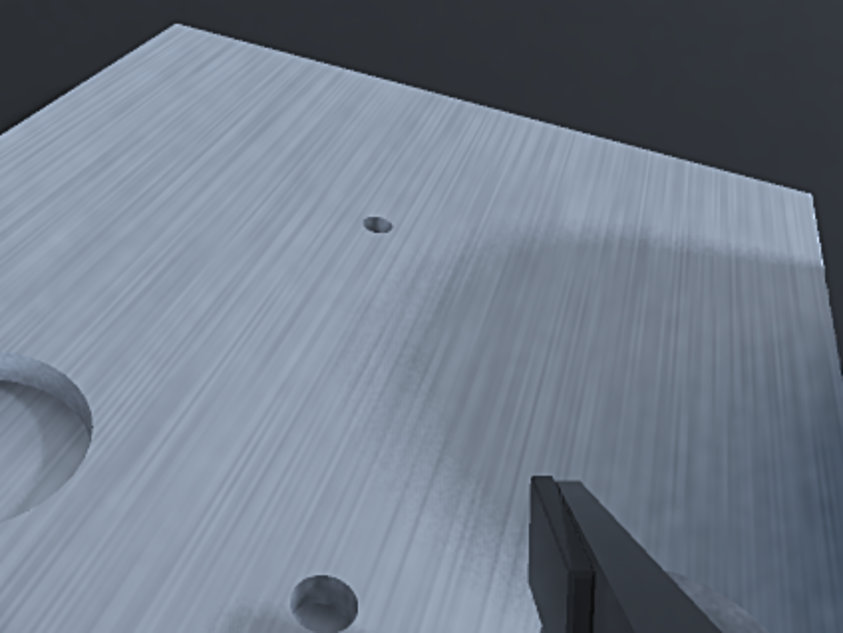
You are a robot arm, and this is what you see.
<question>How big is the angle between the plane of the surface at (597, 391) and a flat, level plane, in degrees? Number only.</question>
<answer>0</answer>
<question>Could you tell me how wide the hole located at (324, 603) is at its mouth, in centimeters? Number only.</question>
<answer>0.8</answer>
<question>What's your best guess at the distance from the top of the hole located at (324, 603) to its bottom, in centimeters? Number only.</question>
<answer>0.5</answer>
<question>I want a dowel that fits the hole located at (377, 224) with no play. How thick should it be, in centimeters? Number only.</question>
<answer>0.6</answer>
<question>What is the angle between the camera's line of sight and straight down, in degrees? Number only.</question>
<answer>54</answer>
